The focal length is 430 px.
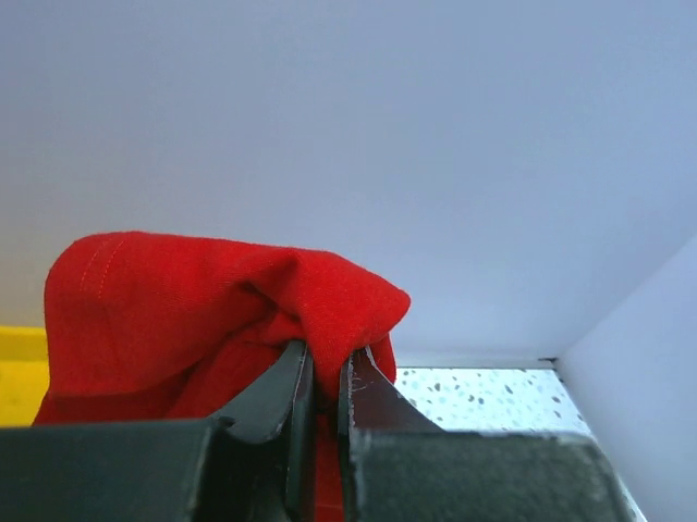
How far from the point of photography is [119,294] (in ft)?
0.43

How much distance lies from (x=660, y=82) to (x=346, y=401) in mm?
640

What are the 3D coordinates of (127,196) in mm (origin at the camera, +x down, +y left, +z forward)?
(-76, 254, 470)

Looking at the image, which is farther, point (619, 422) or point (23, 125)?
point (619, 422)

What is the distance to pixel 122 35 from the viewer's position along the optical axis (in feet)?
1.20

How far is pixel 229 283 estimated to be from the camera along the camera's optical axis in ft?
0.41

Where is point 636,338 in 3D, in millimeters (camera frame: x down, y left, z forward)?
(154, -584, 873)

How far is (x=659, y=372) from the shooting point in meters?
0.82

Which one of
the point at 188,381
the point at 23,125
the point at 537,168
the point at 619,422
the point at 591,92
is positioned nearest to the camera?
the point at 188,381

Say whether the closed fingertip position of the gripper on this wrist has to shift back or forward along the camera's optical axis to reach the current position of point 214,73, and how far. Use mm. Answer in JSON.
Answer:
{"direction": "forward", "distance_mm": 253}

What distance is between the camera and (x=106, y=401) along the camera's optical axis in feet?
0.47

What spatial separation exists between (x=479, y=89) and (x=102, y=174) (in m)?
0.42

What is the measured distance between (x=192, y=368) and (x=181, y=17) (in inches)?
13.65

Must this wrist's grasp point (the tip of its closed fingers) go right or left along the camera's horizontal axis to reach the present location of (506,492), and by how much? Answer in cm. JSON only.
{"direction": "right", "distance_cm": 1.9}

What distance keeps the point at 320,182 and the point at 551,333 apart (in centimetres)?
67.4

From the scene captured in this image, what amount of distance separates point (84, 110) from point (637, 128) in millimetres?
664

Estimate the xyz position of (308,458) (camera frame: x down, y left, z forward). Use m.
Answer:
(0.041, 0.010, 0.090)

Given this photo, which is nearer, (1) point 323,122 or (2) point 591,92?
(1) point 323,122

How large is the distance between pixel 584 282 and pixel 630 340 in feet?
0.66

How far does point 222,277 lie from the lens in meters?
0.12

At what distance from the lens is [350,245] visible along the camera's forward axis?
59.7 cm

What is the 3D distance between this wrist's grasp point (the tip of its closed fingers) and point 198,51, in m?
0.35

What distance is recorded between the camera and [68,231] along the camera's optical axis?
48.3 cm

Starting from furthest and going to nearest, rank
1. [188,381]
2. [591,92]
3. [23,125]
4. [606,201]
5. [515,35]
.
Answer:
1. [606,201]
2. [591,92]
3. [515,35]
4. [23,125]
5. [188,381]

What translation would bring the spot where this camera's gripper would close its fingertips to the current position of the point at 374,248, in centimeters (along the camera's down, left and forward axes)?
(-4.8, -3.5, 46.5)

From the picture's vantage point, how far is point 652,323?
847 millimetres

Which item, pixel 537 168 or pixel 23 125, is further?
pixel 537 168
